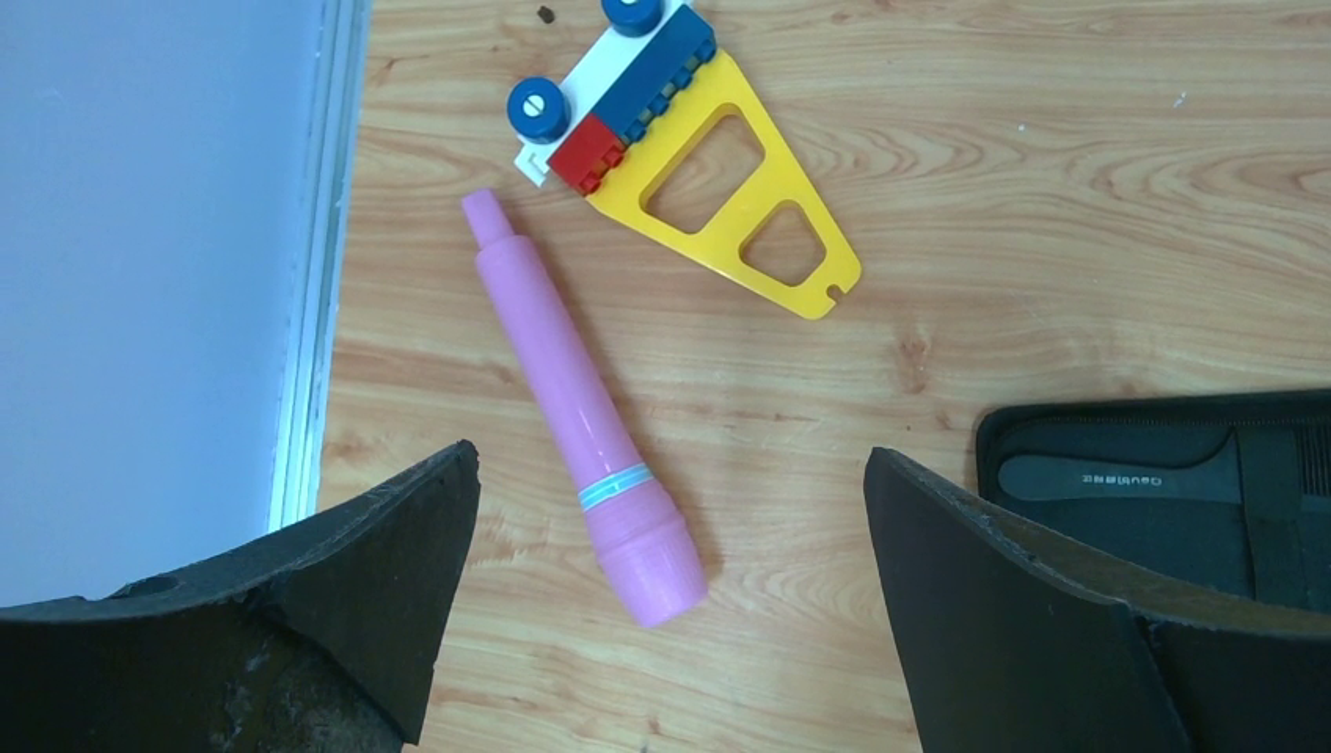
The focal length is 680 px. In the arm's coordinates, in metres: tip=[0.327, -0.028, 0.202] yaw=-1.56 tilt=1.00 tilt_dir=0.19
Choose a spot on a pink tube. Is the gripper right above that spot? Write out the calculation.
Pink tube: at (644, 548)
Spot straight below the gripper: (772, 451)
Error right in the picture: about -0.052 m
Error up in the picture: about -0.043 m
Picture right, in the arm's axes = (cos(yaw), sin(yaw)) = (cos(-1.56), sin(-1.56)) = (0.011, -1.000)
Picture up, in the arm's axes = (-sin(yaw), cos(yaw)) = (1.000, 0.011)
Move = error right * picture right + error up * picture up = -0.052 * (0.011, -1.000) + (-0.043) * (1.000, 0.011) = (-0.044, 0.052) m
Target = tip + move = (0.327, -0.028) + (-0.044, 0.052) = (0.283, 0.024) m
Distance to move = sqrt((-0.044)^2 + 0.052^2) = 0.068 m
Lined up (within 0.02 m)? 0.068 >= 0.02, so no
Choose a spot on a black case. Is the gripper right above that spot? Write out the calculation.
Black case: at (1181, 482)
Spot straight below the gripper: (772, 451)
Error right in the picture: about 0.172 m
Error up in the picture: about -0.011 m
Picture right, in the arm's axes = (cos(yaw), sin(yaw)) = (cos(-1.56), sin(-1.56)) = (0.011, -1.000)
Picture up, in the arm's axes = (-sin(yaw), cos(yaw)) = (1.000, 0.011)
Move = error right * picture right + error up * picture up = 0.172 * (0.011, -1.000) + (-0.011) * (1.000, 0.011) = (-0.009, -0.172) m
Target = tip + move = (0.327, -0.028) + (-0.009, -0.172) = (0.318, -0.200) m
Distance to move = sqrt((-0.009)^2 + (-0.172)^2) = 0.172 m
Lined up (within 0.02 m)? 0.172 >= 0.02, so no
